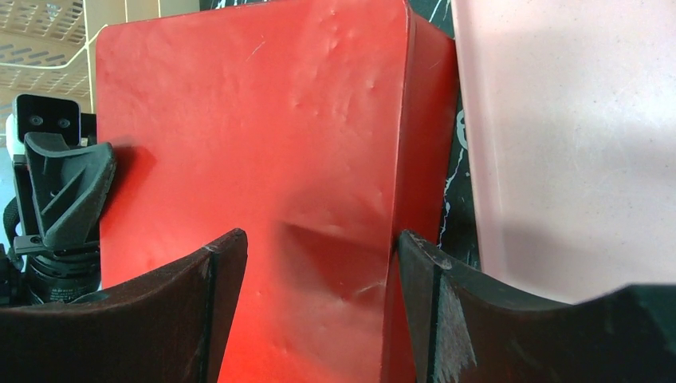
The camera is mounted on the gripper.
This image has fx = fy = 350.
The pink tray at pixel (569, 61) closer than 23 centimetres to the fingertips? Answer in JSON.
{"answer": true}
